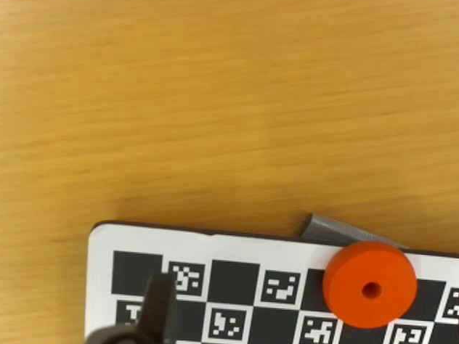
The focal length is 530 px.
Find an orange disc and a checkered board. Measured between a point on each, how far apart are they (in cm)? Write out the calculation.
Orange disc: pixel (371, 282), depth ≈ 22.3 cm
Checkered board: pixel (255, 331), depth ≈ 23.3 cm
Offset across the image ≈ 5.3 cm
Depth offset = 23.3 − 22.3 = 1.0 cm
Total distance = √(offset across the image² + depth offset²) = √(5.3² + 1.0²) = 5.4 cm
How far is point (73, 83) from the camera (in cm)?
21.6
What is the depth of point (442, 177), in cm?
23.4
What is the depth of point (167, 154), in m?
0.226
